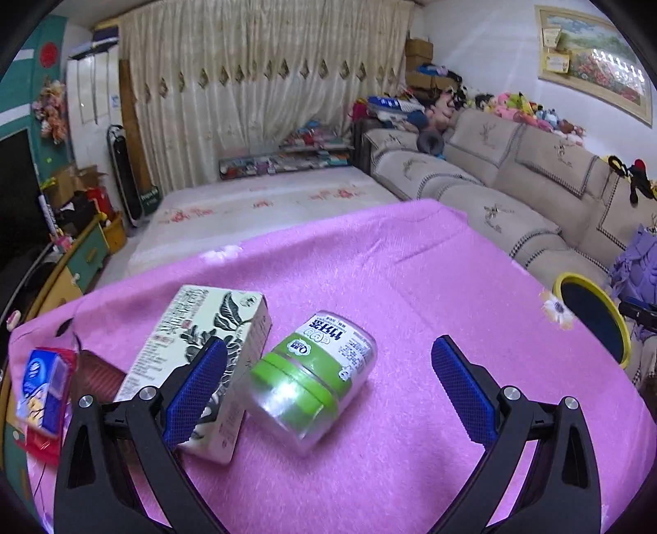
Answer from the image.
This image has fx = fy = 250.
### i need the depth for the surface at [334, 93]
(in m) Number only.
2.120

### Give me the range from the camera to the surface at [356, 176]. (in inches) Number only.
81.6

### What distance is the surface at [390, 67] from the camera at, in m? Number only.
2.010

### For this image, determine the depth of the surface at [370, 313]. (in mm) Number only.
200

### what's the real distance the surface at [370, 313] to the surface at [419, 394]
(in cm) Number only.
7.7

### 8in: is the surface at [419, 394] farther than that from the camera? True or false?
false

